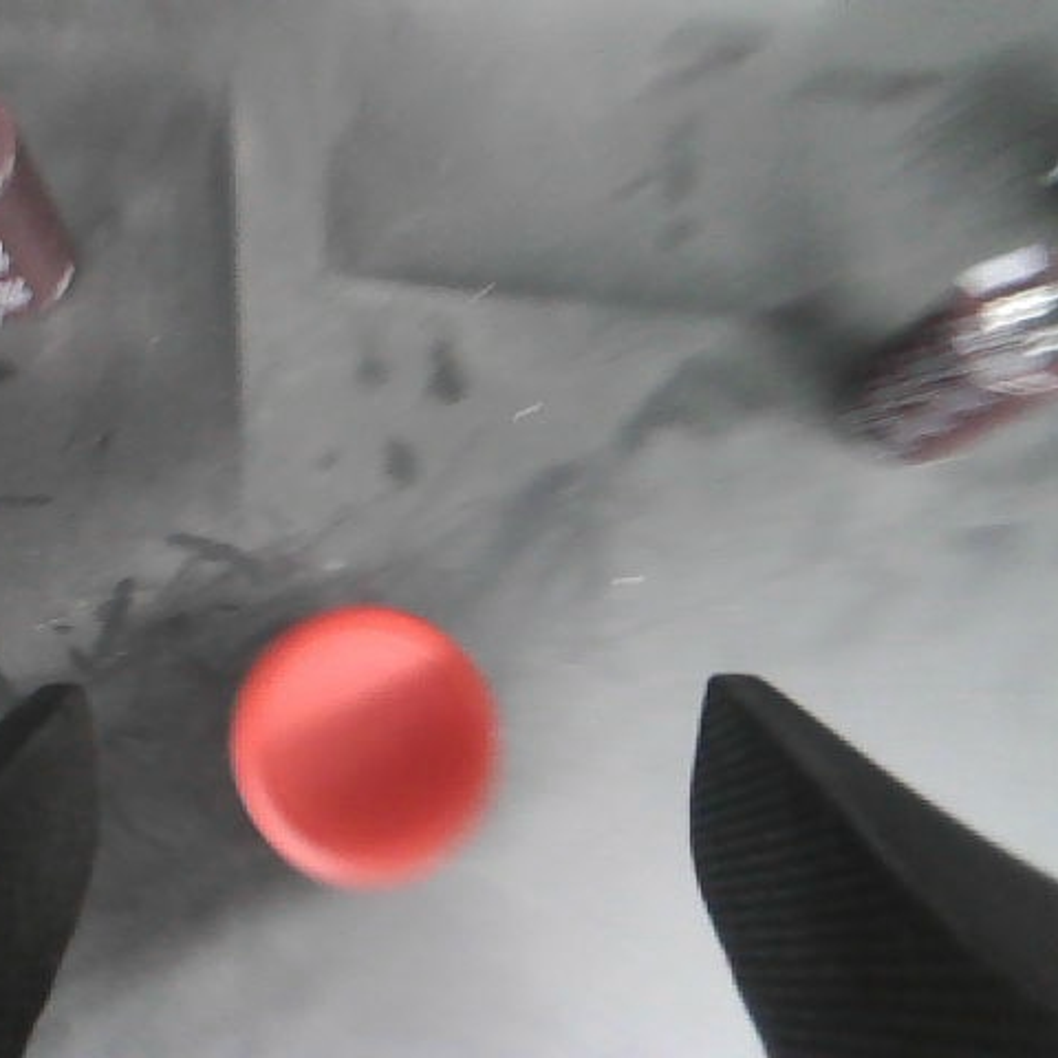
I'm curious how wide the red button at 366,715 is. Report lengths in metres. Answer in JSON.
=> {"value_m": 0.039}
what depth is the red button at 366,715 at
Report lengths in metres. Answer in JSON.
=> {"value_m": 0.160}
